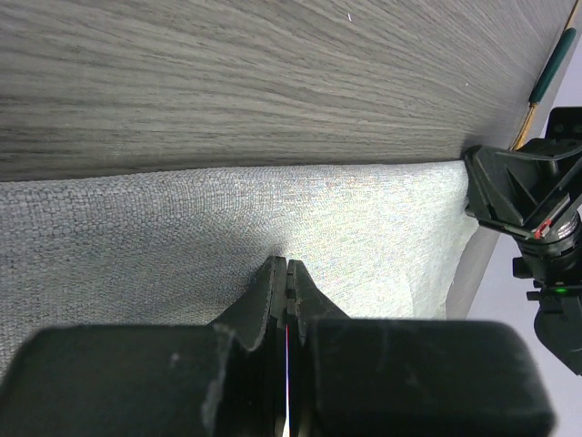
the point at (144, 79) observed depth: 3.4 inches.
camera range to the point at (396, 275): 10.7 inches.
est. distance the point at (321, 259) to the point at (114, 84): 5.0 inches.
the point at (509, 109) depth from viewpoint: 14.5 inches.
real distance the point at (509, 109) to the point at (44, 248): 16.6 inches.
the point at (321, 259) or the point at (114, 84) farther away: The point at (321, 259).
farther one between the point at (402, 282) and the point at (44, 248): The point at (402, 282).
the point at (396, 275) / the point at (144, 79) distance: 9.1 inches.
